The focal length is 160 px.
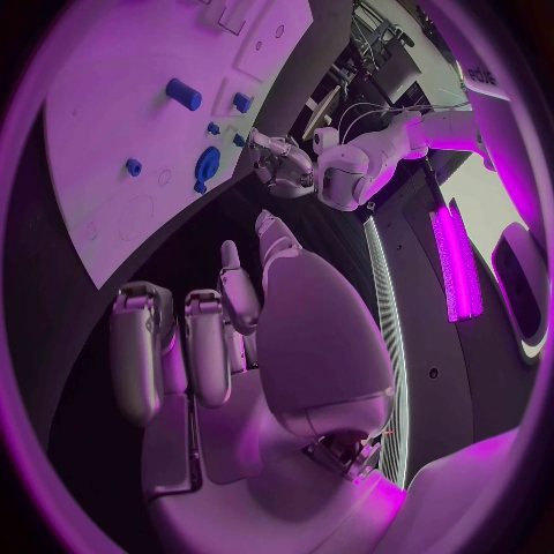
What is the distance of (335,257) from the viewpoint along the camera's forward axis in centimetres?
138.2

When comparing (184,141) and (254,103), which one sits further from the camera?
(254,103)

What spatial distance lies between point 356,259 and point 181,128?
1.888m

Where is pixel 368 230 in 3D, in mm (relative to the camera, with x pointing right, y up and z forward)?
(1718, 669, 2424)

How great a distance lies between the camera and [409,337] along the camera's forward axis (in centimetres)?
103.3

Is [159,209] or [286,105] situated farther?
[286,105]

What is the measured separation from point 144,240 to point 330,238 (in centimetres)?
154.6

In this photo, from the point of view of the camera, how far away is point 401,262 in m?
1.504

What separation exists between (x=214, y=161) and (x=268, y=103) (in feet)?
0.659

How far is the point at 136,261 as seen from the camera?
0.222m

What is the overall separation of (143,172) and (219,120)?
5.87 inches

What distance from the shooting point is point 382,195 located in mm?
2386

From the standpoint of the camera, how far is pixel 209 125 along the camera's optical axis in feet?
0.631

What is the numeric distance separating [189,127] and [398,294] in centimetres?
190.9

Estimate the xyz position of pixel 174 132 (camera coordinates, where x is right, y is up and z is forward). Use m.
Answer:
(-0.125, 0.149, 0.143)

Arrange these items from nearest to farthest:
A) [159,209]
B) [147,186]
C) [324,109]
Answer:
[147,186] < [159,209] < [324,109]

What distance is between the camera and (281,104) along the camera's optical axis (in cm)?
35.2

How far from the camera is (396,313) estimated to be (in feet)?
4.131

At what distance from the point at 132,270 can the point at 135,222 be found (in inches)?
3.87

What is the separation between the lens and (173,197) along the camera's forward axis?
0.752 feet

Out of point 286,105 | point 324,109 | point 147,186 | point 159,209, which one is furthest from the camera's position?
point 324,109

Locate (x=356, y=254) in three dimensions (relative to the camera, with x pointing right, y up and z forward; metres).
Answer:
(1.027, 0.222, 1.747)

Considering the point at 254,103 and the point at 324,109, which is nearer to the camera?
the point at 254,103
